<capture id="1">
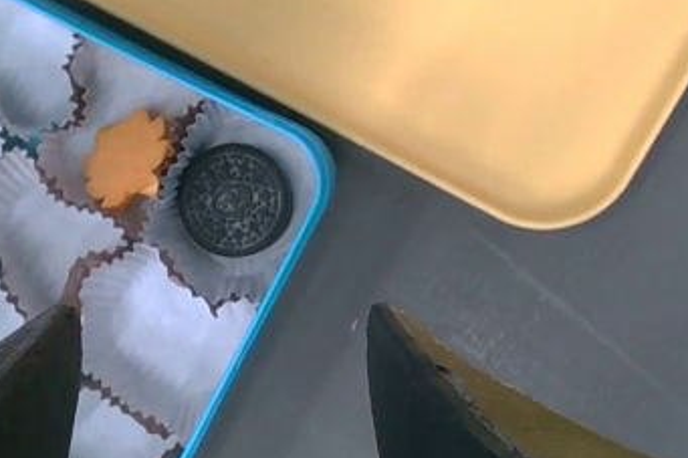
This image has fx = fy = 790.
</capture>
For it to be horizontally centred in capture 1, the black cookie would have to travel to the right.
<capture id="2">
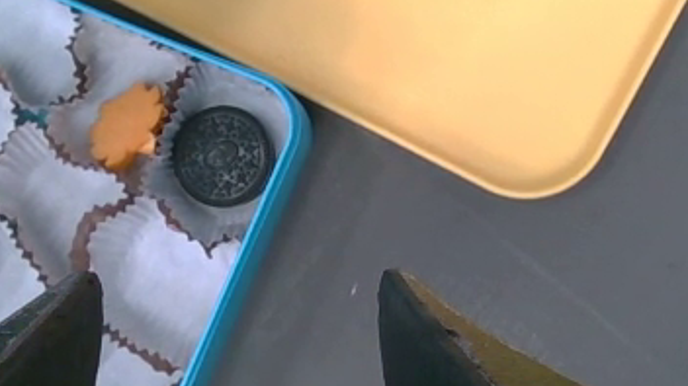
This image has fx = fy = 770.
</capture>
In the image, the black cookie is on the left.
